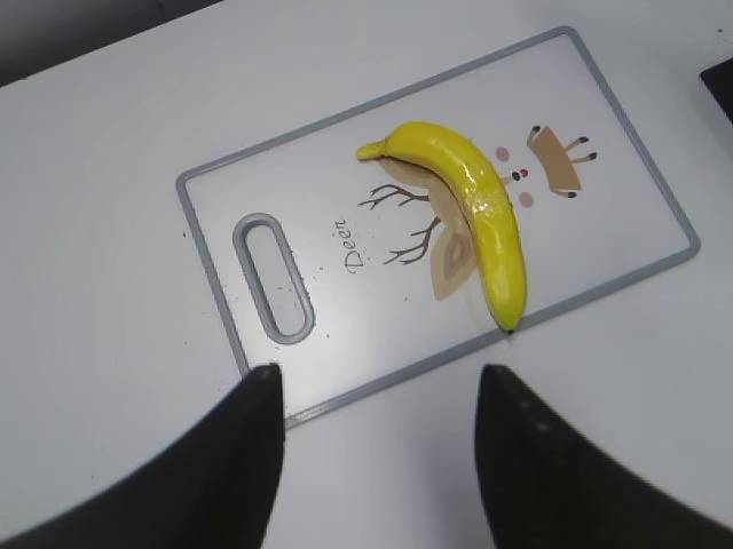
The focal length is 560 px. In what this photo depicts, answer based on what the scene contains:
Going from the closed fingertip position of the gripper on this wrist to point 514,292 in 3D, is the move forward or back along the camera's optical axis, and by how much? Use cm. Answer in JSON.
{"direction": "forward", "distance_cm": 27.6}

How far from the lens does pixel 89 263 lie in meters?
0.45

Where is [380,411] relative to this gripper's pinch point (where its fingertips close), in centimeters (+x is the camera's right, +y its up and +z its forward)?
(0.6, -8.0, 29.4)

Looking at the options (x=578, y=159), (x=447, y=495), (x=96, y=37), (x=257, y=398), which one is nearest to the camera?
(x=257, y=398)

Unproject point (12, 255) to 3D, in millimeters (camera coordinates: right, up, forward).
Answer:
(-283, 2, 449)

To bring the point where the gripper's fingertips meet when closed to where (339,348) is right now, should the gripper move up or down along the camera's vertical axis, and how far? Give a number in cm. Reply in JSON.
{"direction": "down", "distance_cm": 3.5}

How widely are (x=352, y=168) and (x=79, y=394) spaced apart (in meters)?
0.27

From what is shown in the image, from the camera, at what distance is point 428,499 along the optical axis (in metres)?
0.40

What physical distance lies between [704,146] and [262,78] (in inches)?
14.15

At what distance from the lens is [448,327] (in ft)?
1.37

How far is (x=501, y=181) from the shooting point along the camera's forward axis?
412mm

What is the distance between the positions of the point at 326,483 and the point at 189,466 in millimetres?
352

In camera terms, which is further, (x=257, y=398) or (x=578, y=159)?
(x=578, y=159)

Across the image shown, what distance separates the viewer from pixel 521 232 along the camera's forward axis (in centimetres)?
43.1

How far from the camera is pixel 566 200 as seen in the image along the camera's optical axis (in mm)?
435

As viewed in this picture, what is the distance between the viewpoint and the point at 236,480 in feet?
0.28

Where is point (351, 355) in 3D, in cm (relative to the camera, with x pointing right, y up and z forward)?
(-1.4, -7.2, 41.8)

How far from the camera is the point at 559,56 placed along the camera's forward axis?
0.46 metres

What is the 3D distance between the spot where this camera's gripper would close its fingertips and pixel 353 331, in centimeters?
30.3

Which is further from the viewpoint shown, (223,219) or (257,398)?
(223,219)

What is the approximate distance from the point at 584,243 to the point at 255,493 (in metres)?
0.38

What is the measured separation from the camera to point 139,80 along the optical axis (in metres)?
0.48

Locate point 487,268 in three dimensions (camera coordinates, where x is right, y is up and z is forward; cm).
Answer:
(8.4, -0.7, 40.2)

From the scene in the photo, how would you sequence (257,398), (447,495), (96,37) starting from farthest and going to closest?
(96,37) > (447,495) > (257,398)

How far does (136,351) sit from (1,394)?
0.344ft

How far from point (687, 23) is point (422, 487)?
428 millimetres

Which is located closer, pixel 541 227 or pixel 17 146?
pixel 541 227
